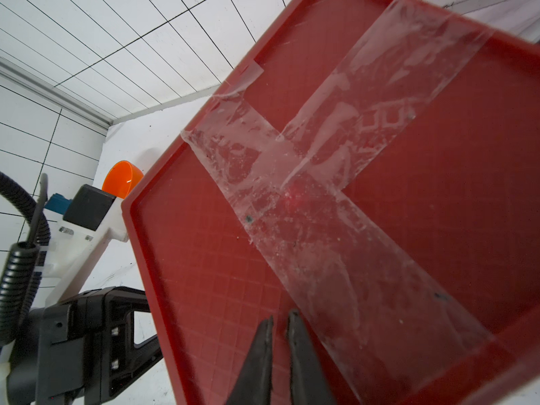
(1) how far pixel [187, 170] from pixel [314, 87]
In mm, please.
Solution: 94 millimetres
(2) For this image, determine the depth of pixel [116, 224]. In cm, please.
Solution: 20.2 centimetres
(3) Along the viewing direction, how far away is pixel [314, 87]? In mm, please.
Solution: 132 millimetres
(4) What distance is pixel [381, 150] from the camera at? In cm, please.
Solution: 10.0 centimetres
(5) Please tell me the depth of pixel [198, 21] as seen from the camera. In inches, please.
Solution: 16.5 inches
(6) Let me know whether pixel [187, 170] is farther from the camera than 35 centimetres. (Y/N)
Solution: N
